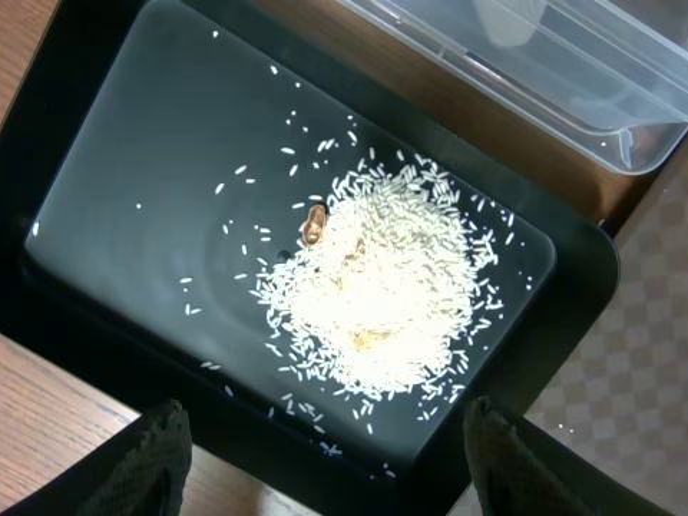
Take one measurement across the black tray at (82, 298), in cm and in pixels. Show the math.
Physical span: about 27.2 cm
Edges: (15, 105), (531, 400)
Span in pixels = sqrt((531 - 15)^2 + (400 - 105)^2) = 594 px
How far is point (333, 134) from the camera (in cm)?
23.5
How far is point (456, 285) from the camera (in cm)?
24.6
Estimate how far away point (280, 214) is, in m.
0.24
